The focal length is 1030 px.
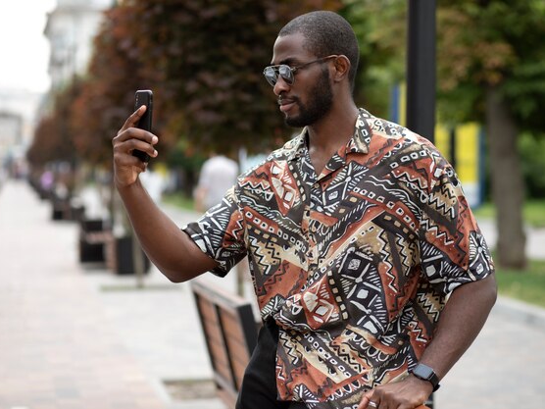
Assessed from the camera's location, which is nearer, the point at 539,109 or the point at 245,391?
the point at 245,391

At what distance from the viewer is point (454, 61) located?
43.5 ft

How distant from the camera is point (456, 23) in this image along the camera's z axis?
1337 cm

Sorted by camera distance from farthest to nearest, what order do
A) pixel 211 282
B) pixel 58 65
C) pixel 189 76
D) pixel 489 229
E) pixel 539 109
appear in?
1. pixel 58 65
2. pixel 489 229
3. pixel 539 109
4. pixel 189 76
5. pixel 211 282

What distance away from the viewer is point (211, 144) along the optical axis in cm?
787

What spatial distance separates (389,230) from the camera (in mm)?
2472

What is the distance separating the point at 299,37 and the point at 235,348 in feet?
8.77

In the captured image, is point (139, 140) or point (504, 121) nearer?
point (139, 140)

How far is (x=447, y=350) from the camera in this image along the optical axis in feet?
8.01

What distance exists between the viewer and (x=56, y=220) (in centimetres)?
3136

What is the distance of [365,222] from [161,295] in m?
10.7

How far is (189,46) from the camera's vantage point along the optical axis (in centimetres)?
758

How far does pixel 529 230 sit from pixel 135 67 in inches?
648

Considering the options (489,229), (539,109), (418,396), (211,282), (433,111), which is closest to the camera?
(418,396)

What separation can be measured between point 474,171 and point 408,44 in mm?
14438

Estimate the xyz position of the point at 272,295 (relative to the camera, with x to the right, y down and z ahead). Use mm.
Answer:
(-1, 232, 2608)

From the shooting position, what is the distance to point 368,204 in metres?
2.47

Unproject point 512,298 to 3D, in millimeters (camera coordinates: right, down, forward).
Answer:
(2623, 1030, 11197)

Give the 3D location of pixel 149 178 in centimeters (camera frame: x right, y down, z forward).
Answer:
(-192, -41, 1604)

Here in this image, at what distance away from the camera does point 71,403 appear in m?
6.79

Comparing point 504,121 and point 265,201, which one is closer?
point 265,201

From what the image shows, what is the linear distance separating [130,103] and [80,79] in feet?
58.5

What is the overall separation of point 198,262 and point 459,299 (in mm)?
692
